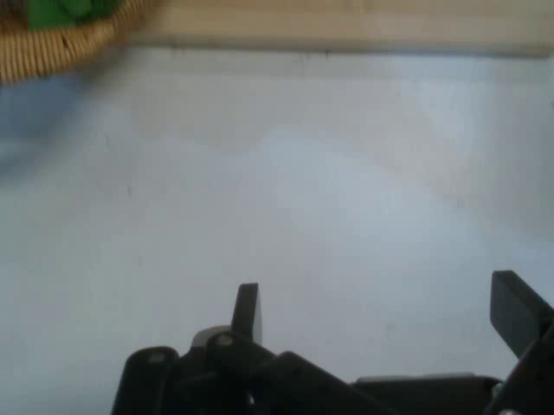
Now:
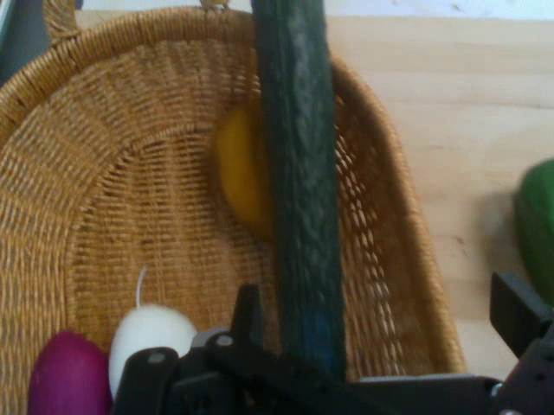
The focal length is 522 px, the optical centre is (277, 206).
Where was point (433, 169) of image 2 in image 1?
out of view
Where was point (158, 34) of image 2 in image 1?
out of view
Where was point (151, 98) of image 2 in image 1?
out of view
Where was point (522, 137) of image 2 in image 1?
out of view
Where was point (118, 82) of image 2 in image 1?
out of view
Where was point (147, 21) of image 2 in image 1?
out of view
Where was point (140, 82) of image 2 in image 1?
out of view
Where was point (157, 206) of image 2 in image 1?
out of view
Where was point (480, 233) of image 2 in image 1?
out of view
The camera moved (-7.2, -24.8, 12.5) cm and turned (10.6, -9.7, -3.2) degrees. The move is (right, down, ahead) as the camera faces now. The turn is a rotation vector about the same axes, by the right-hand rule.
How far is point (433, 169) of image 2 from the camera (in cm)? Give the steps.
Match in image 1: out of view, so can't triangulate
Depth by eye ≈ 34.2 cm
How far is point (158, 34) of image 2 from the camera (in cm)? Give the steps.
Match in image 1: out of view, so can't triangulate
Depth by eye ≈ 31.4 cm
